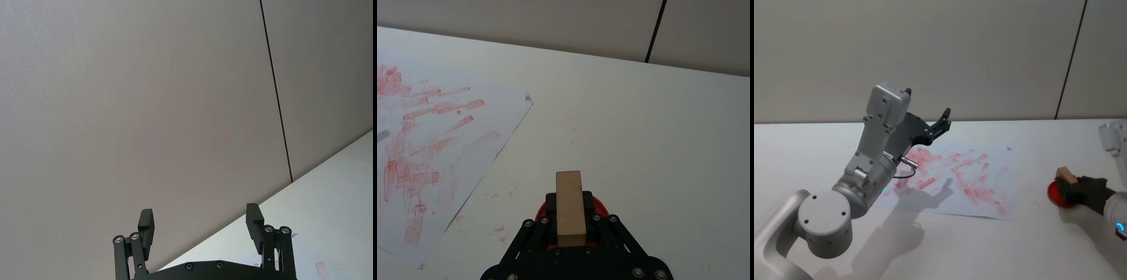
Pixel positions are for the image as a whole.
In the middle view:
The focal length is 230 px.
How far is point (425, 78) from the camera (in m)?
0.319
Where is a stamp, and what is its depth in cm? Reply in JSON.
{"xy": [569, 201], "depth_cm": 15.3}
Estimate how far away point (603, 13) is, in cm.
29.0
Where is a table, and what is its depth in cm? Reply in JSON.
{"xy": [502, 230], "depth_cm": 19.7}
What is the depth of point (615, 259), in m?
0.105
